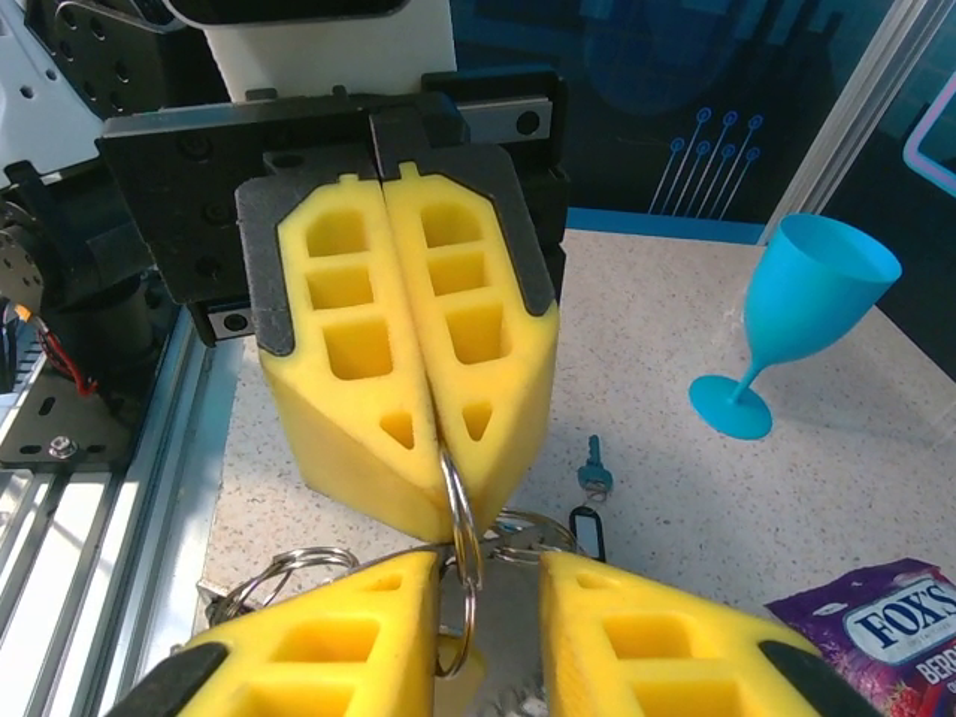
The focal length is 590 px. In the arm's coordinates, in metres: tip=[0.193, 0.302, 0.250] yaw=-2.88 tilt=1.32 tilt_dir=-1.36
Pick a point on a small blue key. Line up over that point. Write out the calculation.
Small blue key: at (596, 475)
Where the gripper would land: (488, 581)
Gap right in the picture ≈ 0.130 m
Gap up in the picture ≈ 0.219 m
Picture right, in the arm's axes = (cos(yaw), sin(yaw)) = (cos(-2.88), sin(-2.88)) = (-0.966, -0.259)
Picture up, in the arm's axes = (-sin(yaw), cos(yaw)) = (0.259, -0.966)
Move = gap right · picture right + gap up · picture up = 0.130 · (-0.966, -0.259) + 0.219 · (0.259, -0.966) = (-0.069, -0.245) m
Goal = tip + move = (0.193, 0.302) + (-0.069, -0.245) = (0.124, 0.057) m
Distance to move = √((-0.069)² + (-0.245)²) = 0.255 m
Already lined up (within 0.02 m)? 0.255 ≥ 0.02, so no
